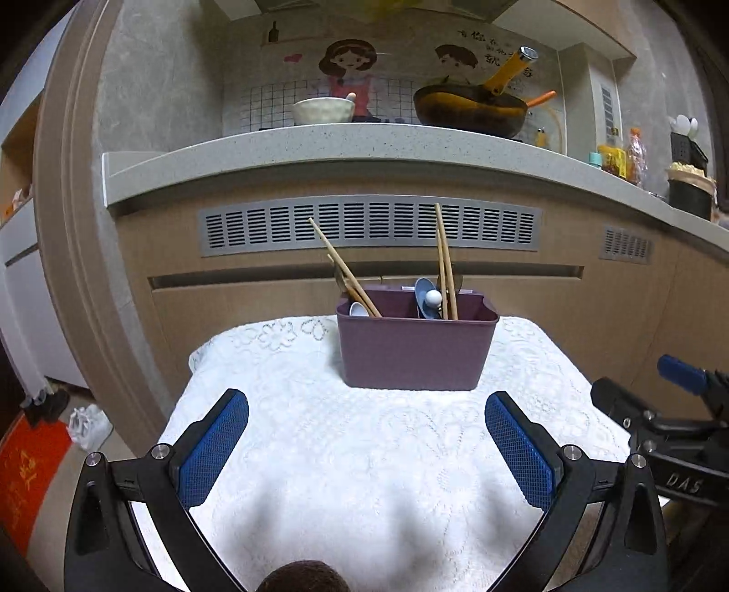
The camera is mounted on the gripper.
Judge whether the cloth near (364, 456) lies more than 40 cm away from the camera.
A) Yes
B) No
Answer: B
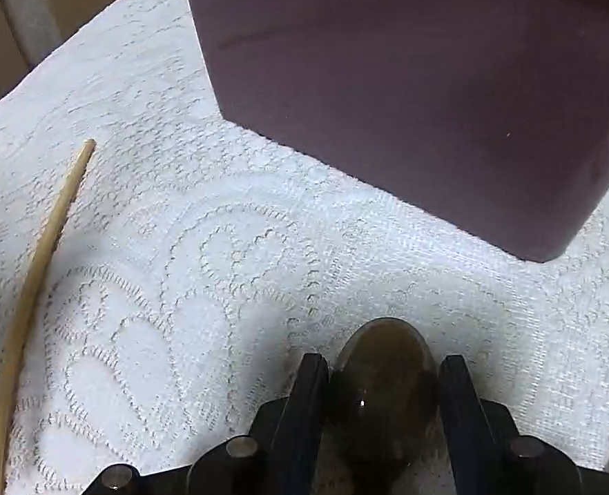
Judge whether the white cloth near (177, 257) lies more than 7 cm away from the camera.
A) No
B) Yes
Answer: B
